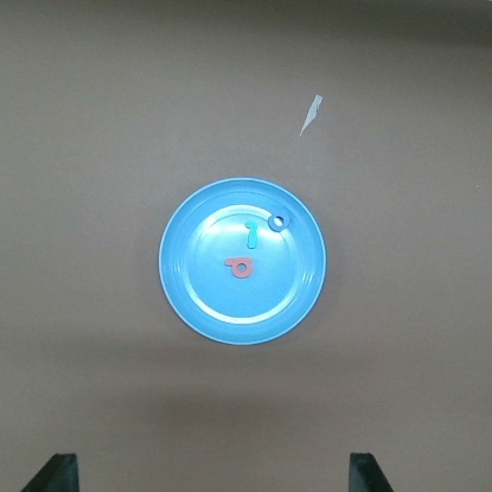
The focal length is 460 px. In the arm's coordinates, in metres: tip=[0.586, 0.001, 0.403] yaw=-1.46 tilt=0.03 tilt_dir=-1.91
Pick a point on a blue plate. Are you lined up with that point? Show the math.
Blue plate: pixel (242, 251)
Where the gripper would land: (226, 307)
Gap right in the picture ≈ 0.021 m
Gap up in the picture ≈ 0.067 m
Picture right, in the arm's axes = (cos(yaw), sin(yaw)) = (cos(-1.46), sin(-1.46)) = (0.111, -0.994)
Picture up, in the arm's axes = (-sin(yaw), cos(yaw)) = (0.994, 0.111)
Move = gap right · picture right + gap up · picture up = 0.021 · (0.111, -0.994) + 0.067 · (0.994, 0.111) = (0.069, -0.013) m
New position = tip + move = (0.586, 0.001) + (0.069, -0.013) = (0.655, -0.012) m
Length of the move = √(0.069² + (-0.013)²) = 0.070 m
Lined up (within 0.02 m)? 0.070 ≥ 0.02, so no
